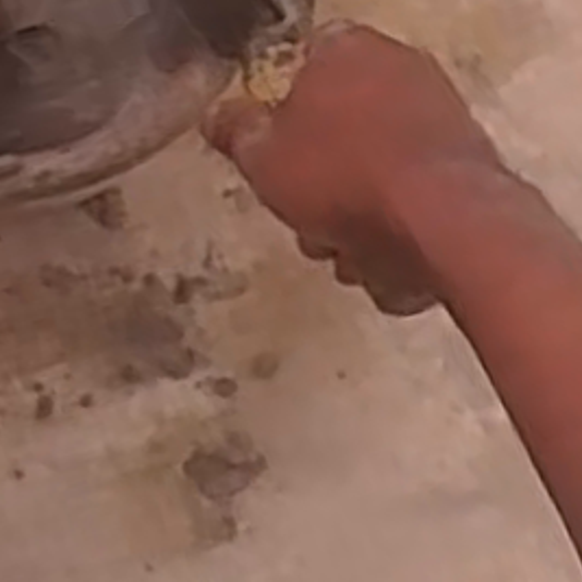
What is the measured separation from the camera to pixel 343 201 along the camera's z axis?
1.555 feet

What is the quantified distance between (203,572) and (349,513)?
0.08 meters

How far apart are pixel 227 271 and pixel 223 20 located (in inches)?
7.20

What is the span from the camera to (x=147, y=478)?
78.1 centimetres

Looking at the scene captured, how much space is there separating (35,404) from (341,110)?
356 millimetres

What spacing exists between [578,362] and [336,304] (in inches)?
16.07

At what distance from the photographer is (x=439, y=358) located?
0.81 metres

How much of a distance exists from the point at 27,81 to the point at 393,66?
27.4 cm

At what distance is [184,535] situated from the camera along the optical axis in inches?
30.45

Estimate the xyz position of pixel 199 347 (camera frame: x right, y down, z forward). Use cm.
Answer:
(-4.8, 3.0, 80.5)

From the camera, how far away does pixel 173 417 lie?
0.79 m

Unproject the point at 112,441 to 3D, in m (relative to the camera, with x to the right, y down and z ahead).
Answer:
(-0.092, 0.077, 0.787)

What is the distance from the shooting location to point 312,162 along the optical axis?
19.06 inches

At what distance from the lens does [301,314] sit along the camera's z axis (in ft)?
2.66

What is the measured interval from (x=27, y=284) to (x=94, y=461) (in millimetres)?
103

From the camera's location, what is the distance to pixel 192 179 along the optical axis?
2.738ft

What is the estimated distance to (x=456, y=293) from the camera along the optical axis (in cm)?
44.7

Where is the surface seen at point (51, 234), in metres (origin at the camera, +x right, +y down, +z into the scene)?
(-0.130, -0.031, 0.824)
